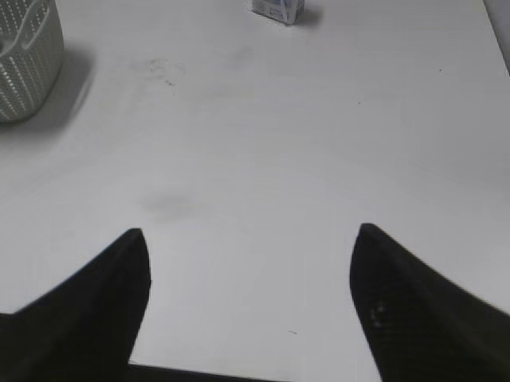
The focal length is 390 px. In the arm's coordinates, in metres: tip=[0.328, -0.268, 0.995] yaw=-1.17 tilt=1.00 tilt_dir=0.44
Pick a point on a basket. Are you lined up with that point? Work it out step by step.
Basket: pixel (28, 64)
Going straight down, the gripper lands at: (268, 359)
Error right in the image ~ -0.210 m
Error up in the image ~ 0.247 m
Image right, in the arm's axes = (cos(yaw), sin(yaw)) = (cos(-1.17), sin(-1.17)) = (0.390, -0.921)
Image up, in the arm's axes = (-sin(yaw), cos(yaw)) = (0.921, 0.390)
Move = error right * image right + error up * image up = -0.210 * (0.390, -0.921) + 0.247 * (0.921, 0.390) = (0.146, 0.290) m
New position = tip + move = (0.328, -0.268) + (0.146, 0.290) = (0.474, 0.022) m
Distance to move = sqrt(0.146**2 + 0.290**2) = 0.325 m
Lined up (within 0.02 m)? 0.325 >= 0.02, so no
